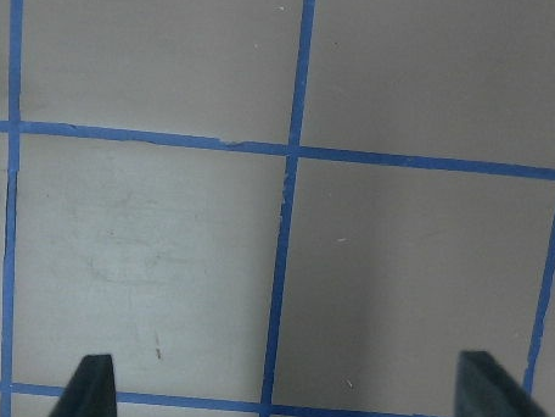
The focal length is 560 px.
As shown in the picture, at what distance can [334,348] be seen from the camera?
0.496 m

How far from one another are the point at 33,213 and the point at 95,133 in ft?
0.282

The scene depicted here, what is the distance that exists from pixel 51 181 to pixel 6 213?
4.8 centimetres

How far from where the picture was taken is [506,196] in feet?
1.616

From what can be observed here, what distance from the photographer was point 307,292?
0.488m

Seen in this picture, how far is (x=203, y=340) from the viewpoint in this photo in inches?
19.12

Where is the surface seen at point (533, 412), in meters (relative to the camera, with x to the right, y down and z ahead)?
(0.049, 0.039, 0.111)

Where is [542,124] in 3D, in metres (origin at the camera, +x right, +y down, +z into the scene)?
(0.219, -0.069, 0.488)

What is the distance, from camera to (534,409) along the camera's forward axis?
11.1 cm

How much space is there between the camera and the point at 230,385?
1.617 feet

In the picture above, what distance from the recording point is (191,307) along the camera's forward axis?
0.481 m

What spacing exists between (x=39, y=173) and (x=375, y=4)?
1.002 ft

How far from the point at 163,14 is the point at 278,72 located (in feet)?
0.336

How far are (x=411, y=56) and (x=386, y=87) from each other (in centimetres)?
3.1

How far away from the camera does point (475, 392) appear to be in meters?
0.128

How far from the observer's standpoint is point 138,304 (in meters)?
0.476

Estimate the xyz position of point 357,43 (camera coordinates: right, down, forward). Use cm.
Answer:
(6.4, -13.3, 46.7)

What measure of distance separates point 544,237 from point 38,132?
0.435 metres
